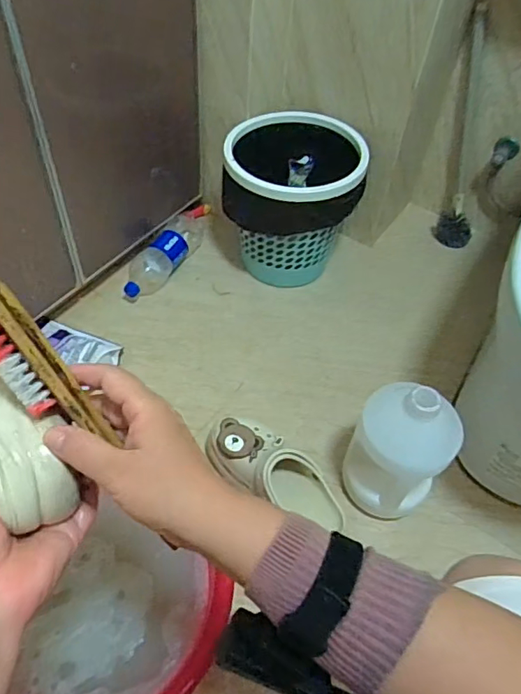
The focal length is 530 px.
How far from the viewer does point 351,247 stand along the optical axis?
1171mm

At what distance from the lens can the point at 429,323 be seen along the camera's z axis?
1077mm

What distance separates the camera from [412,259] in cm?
117.7

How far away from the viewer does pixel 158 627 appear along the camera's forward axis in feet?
2.193

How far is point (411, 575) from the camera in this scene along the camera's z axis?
0.999ft

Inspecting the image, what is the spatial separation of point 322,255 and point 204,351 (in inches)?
12.18

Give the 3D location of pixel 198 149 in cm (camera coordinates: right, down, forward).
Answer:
(-13.2, -42.4, 111.5)

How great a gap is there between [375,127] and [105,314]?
639 mm

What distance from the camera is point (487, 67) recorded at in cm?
100.7

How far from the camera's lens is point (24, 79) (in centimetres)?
71.3

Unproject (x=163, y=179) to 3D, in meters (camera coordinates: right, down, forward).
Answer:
(-0.203, -0.352, 1.091)

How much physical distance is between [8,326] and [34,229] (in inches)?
23.76

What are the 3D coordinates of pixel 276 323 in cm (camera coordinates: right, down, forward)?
(3.3, -4.8, 106.2)

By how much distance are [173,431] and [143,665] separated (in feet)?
1.534

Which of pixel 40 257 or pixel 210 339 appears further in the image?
pixel 210 339

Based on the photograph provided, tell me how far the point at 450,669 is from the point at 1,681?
242mm

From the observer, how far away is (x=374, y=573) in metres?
0.298

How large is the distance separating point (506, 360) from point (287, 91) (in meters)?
0.692

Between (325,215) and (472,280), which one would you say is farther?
(472,280)

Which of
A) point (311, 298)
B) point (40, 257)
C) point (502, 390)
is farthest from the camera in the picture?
point (311, 298)

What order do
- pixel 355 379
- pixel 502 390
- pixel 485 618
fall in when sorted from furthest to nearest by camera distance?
pixel 355 379 > pixel 502 390 > pixel 485 618

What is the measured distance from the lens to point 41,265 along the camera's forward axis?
893 millimetres

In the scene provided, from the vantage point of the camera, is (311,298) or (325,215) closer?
(325,215)
